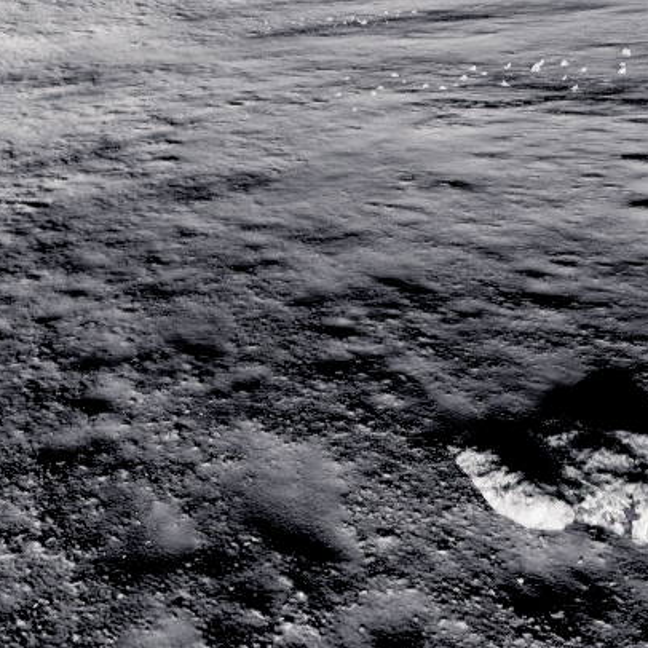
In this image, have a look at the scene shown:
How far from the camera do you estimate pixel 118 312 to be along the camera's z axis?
9668 mm

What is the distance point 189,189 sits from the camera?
620 inches

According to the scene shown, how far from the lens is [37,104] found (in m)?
27.0

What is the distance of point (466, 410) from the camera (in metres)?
6.97

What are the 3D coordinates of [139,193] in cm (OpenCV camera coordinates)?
(-581, -403, 1573)

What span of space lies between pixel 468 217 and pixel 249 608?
10.3 m

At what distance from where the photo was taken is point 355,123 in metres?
20.0

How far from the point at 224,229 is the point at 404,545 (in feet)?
31.6

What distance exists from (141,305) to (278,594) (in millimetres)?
6675

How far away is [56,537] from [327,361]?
14.7 ft

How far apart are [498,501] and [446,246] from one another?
690 centimetres

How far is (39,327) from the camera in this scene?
9.32m

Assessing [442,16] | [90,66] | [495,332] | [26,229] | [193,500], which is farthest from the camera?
[442,16]

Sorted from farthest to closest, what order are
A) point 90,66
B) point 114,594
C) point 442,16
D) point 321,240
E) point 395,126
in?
point 442,16 → point 90,66 → point 395,126 → point 321,240 → point 114,594

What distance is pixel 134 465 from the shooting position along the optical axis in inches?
247

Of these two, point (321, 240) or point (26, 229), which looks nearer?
point (321, 240)

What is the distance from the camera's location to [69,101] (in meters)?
27.0

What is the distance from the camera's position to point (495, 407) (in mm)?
7013

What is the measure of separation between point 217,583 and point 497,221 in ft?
33.7

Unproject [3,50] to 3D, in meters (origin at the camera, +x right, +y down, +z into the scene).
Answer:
(-26.02, -22.11, 40.35)

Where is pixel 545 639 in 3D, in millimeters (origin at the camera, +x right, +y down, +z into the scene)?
(1879, 2720, 4445)

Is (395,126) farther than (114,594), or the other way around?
(395,126)

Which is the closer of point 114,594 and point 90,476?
point 114,594
